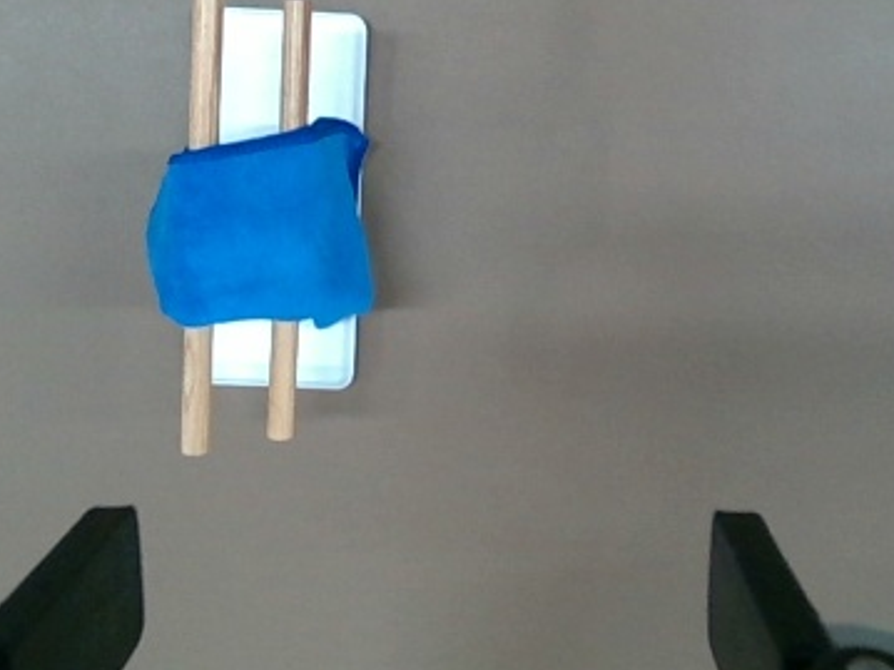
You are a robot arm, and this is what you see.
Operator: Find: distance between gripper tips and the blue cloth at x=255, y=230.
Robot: 0.354 metres
